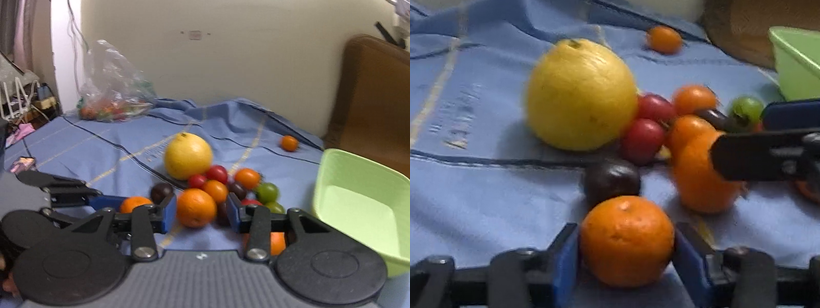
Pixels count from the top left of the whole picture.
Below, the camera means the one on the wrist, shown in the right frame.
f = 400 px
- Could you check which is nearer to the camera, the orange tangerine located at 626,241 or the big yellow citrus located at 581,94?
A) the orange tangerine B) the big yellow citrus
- A)
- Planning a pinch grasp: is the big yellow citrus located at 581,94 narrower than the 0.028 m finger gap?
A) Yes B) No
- B)
